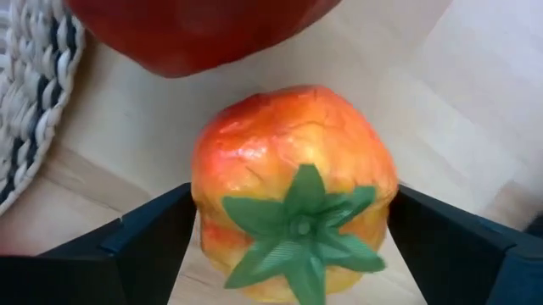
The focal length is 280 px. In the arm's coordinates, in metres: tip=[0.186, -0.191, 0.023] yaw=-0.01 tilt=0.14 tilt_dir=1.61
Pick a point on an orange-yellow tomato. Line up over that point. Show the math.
Orange-yellow tomato: at (294, 126)
Spot straight below the gripper: (298, 200)
Offset right in the image: about -0.003 m
Offset up in the image: about 0.032 m
Image right, in the arm's axes = (cos(yaw), sin(yaw)) = (cos(-0.01), sin(-0.01)) = (1.000, -0.010)
Image up, in the arm's axes = (-sin(yaw), cos(yaw)) = (0.010, 1.000)
Move = offset right * image right + offset up * image up = -0.003 * (1.000, -0.010) + 0.032 * (0.010, 1.000) = (-0.003, 0.032) m
Target = tip + move = (0.186, -0.191) + (-0.003, 0.032) = (0.183, -0.159) m
Length of the move = sqrt((-0.003)^2 + 0.032^2) = 0.032 m
Already lined up (within 0.02 m)? 0.032 >= 0.02, so no
